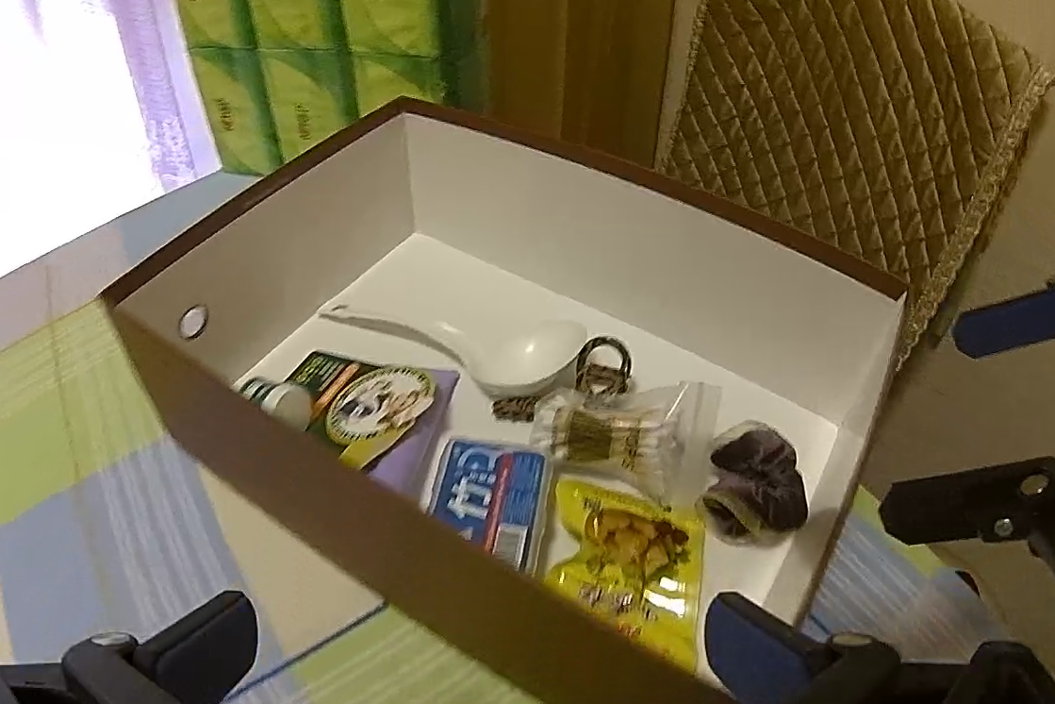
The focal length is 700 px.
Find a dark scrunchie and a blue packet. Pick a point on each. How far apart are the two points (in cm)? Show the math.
Dark scrunchie: at (760, 482), depth ≈ 33.3 cm
Blue packet: at (489, 488), depth ≈ 34.1 cm
Gap in the image plane ≈ 13.6 cm
Depth gap = 34.1 - 33.3 = 0.8 cm
Total distance = √(gap in the image plane² + depth gap²) = √(13.6² + 0.8²) = 13.6 cm
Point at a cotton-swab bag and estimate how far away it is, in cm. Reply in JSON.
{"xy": [617, 427], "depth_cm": 34.4}
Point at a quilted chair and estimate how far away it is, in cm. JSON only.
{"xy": [854, 120], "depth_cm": 62.7}
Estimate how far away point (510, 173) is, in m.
0.426
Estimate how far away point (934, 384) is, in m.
0.768
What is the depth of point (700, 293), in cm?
39.9
